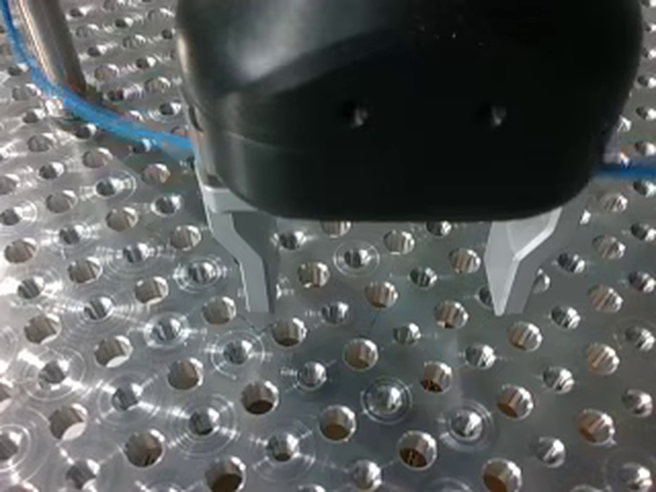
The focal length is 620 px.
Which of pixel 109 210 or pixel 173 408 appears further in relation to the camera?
pixel 109 210

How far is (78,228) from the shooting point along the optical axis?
186mm

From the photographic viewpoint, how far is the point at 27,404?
151 millimetres

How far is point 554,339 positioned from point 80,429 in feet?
0.40

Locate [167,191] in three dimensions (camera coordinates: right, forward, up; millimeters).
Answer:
(-50, 196, 17)

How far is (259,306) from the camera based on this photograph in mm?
166

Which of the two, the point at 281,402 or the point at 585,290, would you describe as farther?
the point at 585,290

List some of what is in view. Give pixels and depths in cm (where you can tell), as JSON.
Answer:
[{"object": "upright post", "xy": [48, 39], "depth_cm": 19.2}, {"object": "blue cable", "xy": [109, 121]}]

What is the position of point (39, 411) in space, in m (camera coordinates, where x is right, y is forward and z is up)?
(-0.069, 0.150, -0.040)

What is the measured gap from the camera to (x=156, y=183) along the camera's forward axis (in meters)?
0.20

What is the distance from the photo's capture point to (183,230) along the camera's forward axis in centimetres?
18.7

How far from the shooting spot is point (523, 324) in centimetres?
17.0

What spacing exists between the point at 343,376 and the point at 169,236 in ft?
0.22

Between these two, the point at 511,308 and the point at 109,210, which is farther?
the point at 109,210

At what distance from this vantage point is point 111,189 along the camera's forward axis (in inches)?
7.73

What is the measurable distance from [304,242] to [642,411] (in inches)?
3.98

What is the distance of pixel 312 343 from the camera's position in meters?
0.16

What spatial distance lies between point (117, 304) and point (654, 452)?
5.59 inches
